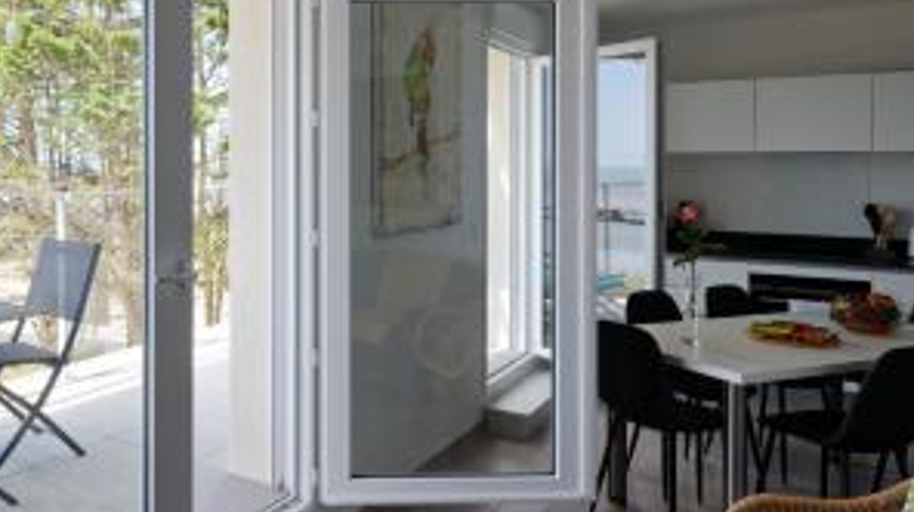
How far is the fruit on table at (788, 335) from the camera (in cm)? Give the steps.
Edge pixels: (748, 327), (840, 338)
Actual size ≈ 38.2 cm
Size in pixels = √((840 - 748)² + (338 - 327)²) = 93 px
Focal length ≈ 870 px
Distance = focal length · actual size / size in pixels = 870 · 38.2 / 93 = 357.4 cm
